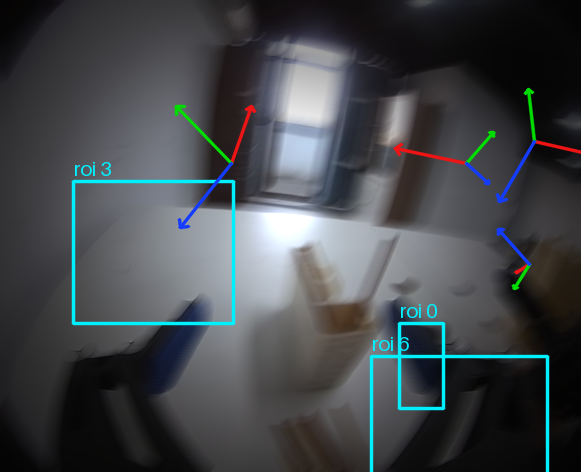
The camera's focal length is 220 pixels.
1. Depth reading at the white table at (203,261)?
0.54 meters
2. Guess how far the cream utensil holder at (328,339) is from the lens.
0.23 meters
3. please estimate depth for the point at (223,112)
1.79 meters
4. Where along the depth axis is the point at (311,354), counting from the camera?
0.27 meters
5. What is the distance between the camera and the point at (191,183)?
1.78 meters
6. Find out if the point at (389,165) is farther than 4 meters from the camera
nope
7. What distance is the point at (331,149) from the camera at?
2.89 meters
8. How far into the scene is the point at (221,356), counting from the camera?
0.32 meters
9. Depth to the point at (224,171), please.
2.08 meters
